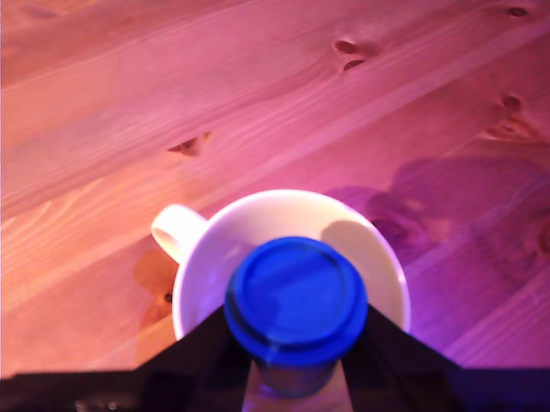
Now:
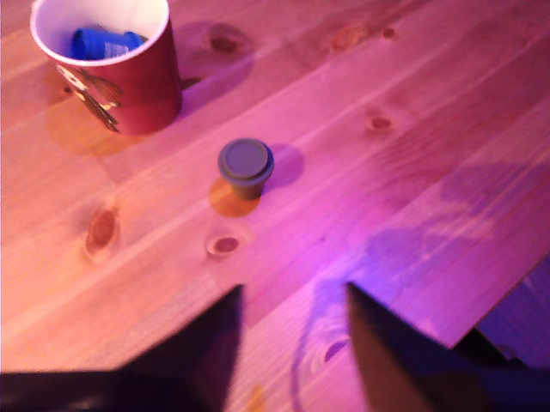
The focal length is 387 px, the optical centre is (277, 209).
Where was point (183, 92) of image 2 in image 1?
hidden
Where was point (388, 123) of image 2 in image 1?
out of view
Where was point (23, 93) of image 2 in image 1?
[102, 300]
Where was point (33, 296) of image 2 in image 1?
out of view
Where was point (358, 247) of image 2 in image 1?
out of view
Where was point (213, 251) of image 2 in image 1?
out of view
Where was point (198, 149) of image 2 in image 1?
out of view
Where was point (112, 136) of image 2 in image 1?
hidden
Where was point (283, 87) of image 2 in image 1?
[482, 316]
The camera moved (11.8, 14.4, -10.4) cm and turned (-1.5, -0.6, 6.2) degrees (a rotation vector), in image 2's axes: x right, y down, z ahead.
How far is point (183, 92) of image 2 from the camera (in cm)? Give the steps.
In image 1: hidden, so can't triangulate
Estimated depth ≈ 31.7 cm
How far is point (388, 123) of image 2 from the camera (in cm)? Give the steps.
In image 1: out of view, so can't triangulate
Estimated depth ≈ 31.3 cm
